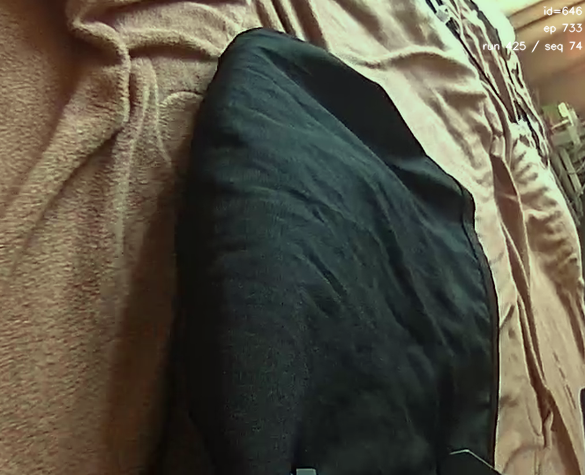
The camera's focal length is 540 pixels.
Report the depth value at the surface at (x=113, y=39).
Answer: Around 17.6 centimeters.
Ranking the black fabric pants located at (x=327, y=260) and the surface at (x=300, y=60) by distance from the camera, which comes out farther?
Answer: The surface at (x=300, y=60).
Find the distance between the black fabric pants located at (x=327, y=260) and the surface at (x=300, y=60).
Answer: Around 11.7 centimeters.
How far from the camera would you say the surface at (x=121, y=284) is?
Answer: Around 14.9 centimeters.
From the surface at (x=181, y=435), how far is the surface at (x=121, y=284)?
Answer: Around 4.6 centimeters.
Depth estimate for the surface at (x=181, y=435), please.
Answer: Around 14.0 centimeters.
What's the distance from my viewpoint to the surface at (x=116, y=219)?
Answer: Around 15.7 centimeters.
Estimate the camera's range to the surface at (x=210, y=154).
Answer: Around 16.3 centimeters.
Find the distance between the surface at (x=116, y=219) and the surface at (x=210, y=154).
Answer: Around 3.4 centimeters.
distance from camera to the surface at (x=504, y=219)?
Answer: Around 58.0 centimeters.
